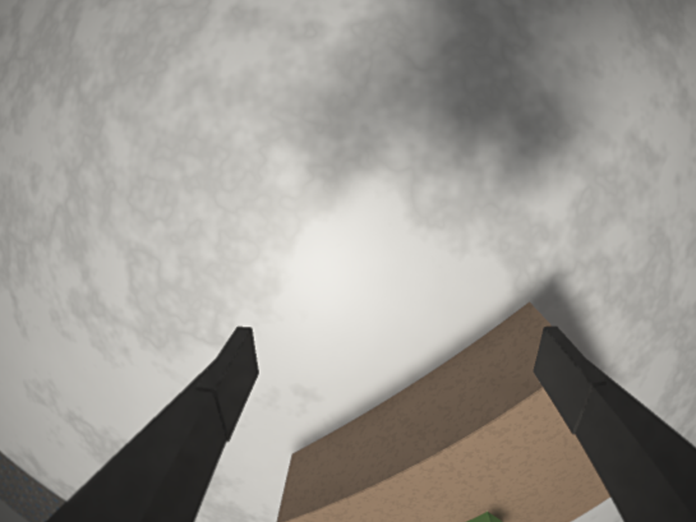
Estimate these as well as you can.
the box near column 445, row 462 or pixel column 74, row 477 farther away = Pixel column 74, row 477
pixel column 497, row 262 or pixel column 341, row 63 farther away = Pixel column 497, row 262
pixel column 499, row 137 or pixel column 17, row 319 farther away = Pixel column 17, row 319
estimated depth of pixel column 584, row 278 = 8.5in
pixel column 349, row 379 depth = 9.7in
